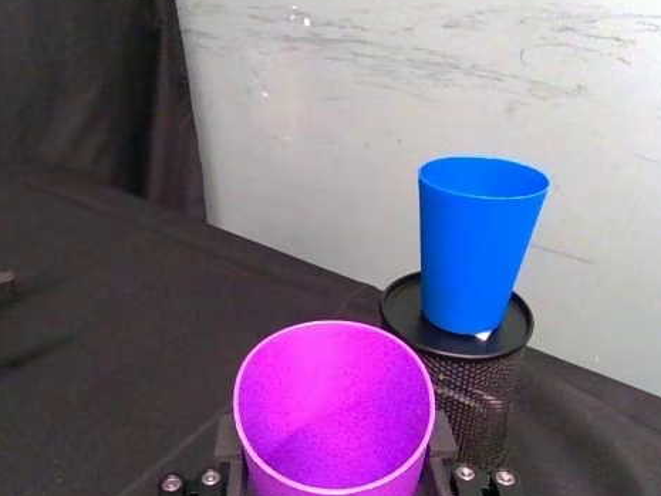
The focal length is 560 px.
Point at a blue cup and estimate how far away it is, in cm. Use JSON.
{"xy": [481, 203], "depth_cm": 25.3}
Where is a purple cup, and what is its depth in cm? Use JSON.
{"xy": [331, 395], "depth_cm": 17.2}
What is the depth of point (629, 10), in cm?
52.1
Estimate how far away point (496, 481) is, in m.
0.136
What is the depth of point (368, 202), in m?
0.818
